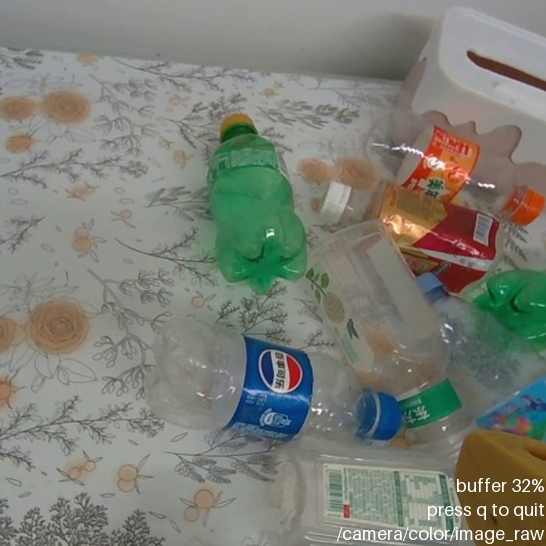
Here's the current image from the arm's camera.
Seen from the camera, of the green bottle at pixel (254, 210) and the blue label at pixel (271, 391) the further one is the green bottle.
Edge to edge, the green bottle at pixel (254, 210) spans 6 centimetres.
